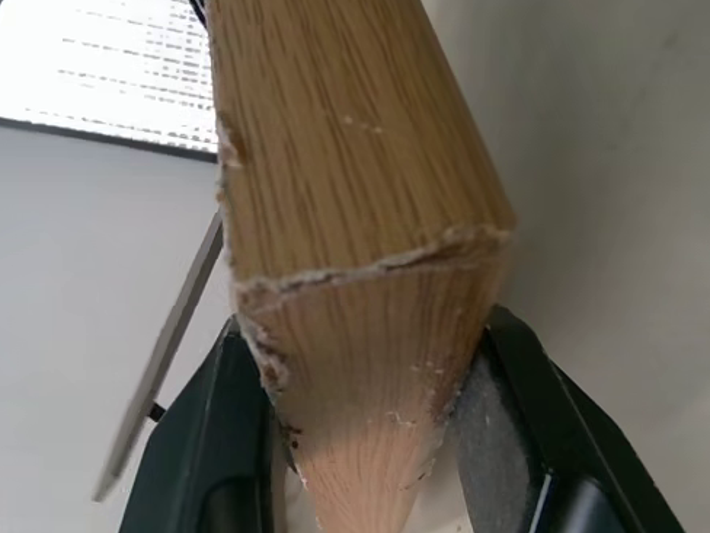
In camera coordinates, the surface at (x=314, y=56) has a depth of 3 inches.
The camera depth at the surface at (x=470, y=506) is 3 inches.
Seen from the camera, the surface at (x=610, y=439) lies at a depth of 3 inches.
Straight-line distance, the surface at (x=268, y=166) to the surface at (x=636, y=495): 2 inches.
